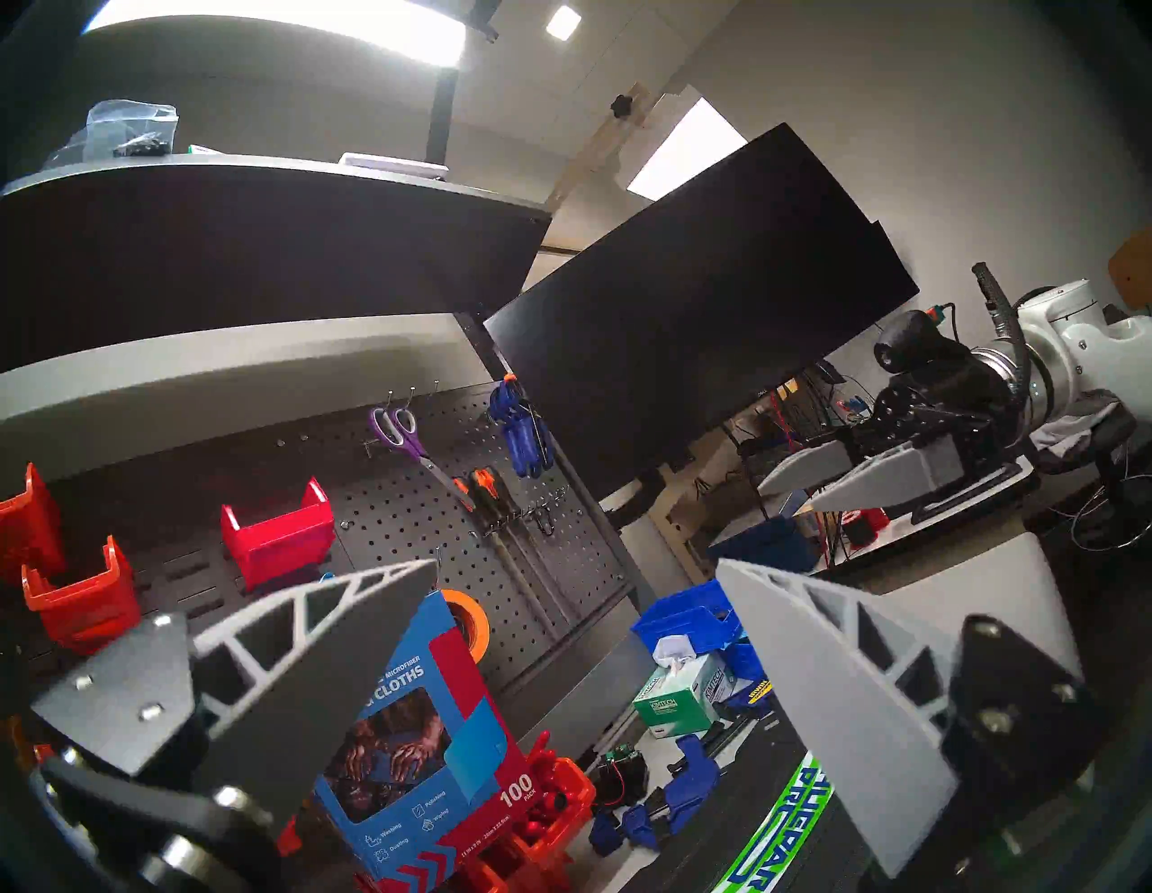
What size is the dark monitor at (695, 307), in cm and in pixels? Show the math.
Actual size ≈ 60.1 cm
Edges: (539, 410), (854, 204)
Size in pixels = √((854 - 539)² + (410 - 204)²) = 376 px
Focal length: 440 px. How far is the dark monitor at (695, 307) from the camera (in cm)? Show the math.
Distance = focal length × actual size / size in pixels = 440 × 60.1 / 376 = 70.3 cm
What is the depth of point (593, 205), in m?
2.010
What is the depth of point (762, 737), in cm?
36.6
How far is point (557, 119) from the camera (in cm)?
208.2
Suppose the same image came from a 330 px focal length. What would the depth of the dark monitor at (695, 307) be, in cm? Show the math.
Distance = focal length × actual size / size in pixels = 330 × 60.1 / 376 = 52.7 cm
